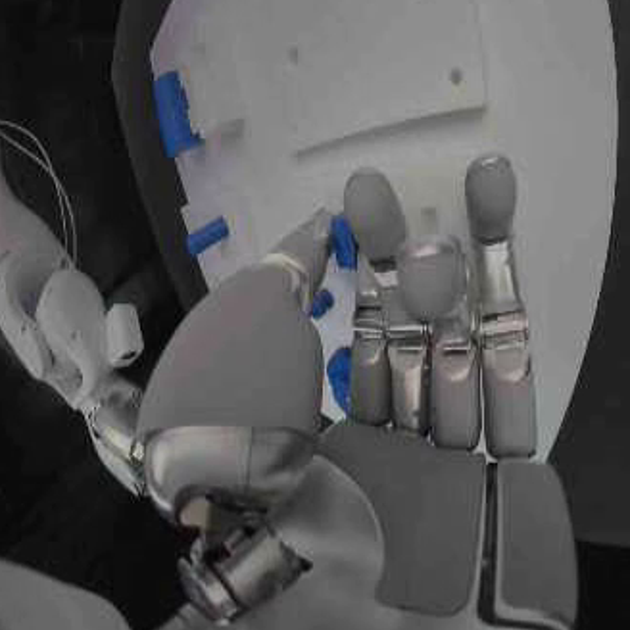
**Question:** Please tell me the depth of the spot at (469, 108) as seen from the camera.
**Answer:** 3.0 inches

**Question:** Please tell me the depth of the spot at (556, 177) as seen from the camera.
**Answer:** 2.5 inches

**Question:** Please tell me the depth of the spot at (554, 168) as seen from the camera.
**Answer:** 2.5 inches

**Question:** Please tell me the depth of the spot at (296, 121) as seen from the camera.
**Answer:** 5.0 inches

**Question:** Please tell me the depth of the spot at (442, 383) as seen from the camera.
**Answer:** 3.1 inches

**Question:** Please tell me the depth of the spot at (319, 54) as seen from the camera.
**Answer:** 3.9 inches

